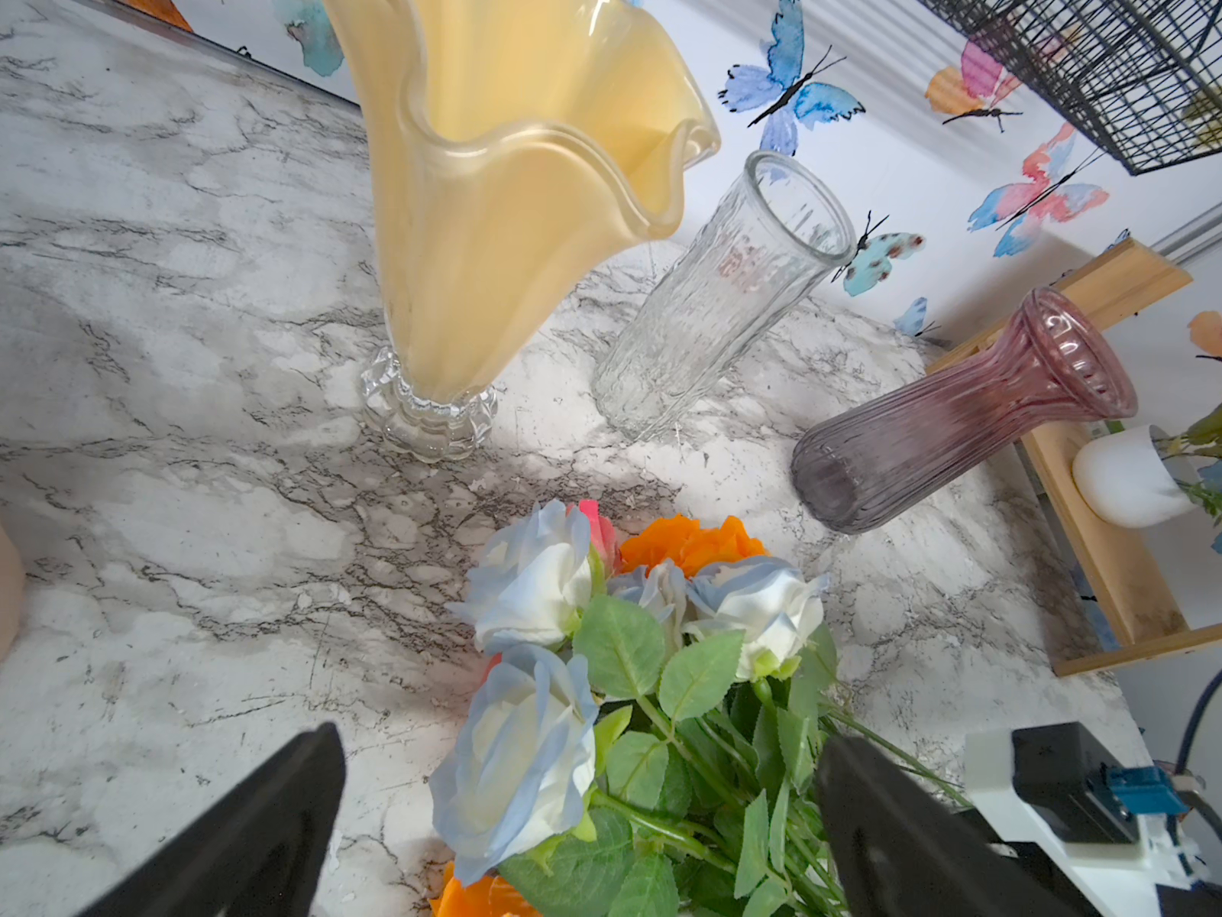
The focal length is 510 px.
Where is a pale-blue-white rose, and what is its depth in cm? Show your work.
Position in the image: (512, 778)
Edge pixels: (459, 735), (583, 803)
Span in the image = √((583 - 459)² + (803 - 735)²) = 141 px
Real span ≈ 5.0 cm
Depth = focal length · real span / span in the image = 510 · 5.0 / 141 = 18.1 cm
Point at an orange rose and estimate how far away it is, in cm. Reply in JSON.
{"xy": [670, 539], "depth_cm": 31.5}
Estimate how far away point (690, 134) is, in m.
0.188
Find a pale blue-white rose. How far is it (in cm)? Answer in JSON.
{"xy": [751, 597], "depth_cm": 22.6}
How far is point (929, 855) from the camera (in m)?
0.065
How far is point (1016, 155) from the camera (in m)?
0.528
